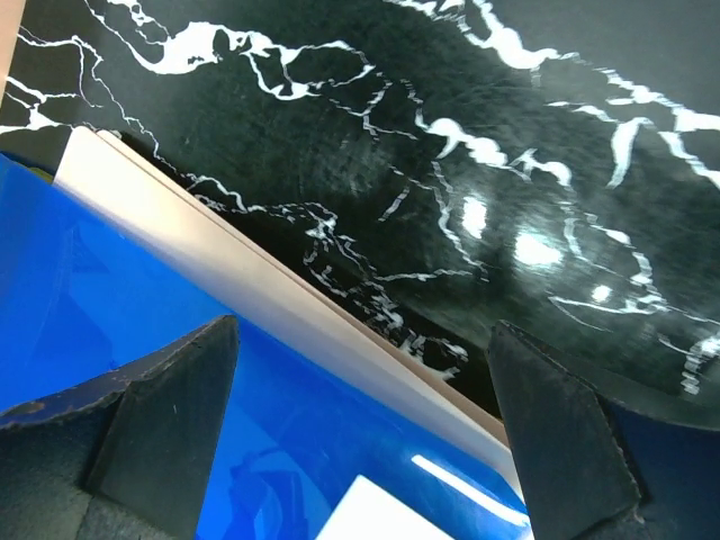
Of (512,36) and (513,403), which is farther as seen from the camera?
(512,36)

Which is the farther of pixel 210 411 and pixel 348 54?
pixel 348 54

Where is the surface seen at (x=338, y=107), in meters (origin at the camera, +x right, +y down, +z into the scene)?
(-0.010, -0.061, 0.159)

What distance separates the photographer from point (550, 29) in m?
0.145

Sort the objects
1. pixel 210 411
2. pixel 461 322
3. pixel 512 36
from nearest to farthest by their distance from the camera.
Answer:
pixel 210 411
pixel 512 36
pixel 461 322

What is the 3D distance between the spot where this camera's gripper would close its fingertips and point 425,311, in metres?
0.037

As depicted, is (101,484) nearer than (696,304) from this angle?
Yes

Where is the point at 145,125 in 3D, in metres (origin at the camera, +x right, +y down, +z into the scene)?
(-0.085, -0.058, 0.169)

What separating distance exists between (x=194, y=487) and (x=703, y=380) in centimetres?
18.5

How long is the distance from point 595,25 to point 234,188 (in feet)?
0.454

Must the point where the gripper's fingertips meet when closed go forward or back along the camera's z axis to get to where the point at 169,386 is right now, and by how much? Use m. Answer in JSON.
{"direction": "back", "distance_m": 0.050}

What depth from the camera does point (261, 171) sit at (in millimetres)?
169

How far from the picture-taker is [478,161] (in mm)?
158

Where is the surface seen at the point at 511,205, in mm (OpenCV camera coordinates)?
(54, -25, 161)

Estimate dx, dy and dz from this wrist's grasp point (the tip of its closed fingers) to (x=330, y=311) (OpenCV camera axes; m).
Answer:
(-0.011, -0.006, 0.020)

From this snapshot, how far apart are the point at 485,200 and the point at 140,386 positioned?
0.126 meters

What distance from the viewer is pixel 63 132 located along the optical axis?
17.4 centimetres

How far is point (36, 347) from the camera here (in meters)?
0.200

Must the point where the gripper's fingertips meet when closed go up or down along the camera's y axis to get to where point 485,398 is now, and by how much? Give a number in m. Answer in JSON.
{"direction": "down", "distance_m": 0.032}

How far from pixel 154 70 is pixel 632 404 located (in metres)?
0.183

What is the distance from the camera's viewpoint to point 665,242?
0.158 metres

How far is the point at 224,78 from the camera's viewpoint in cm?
16.1

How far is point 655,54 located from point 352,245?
4.76 inches

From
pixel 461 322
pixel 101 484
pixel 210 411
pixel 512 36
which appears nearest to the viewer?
pixel 101 484

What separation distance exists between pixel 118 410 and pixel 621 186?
165 mm

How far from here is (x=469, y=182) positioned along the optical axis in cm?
16.1

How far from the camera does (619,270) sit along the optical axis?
16.2 cm
